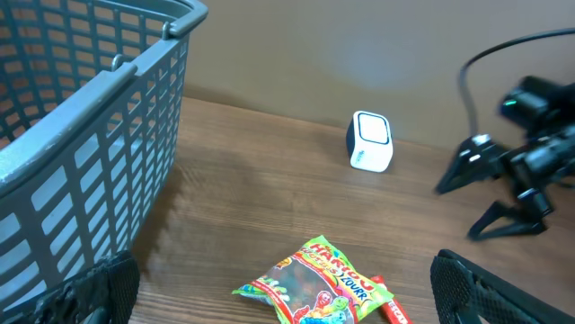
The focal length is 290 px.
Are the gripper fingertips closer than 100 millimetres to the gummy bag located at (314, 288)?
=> No
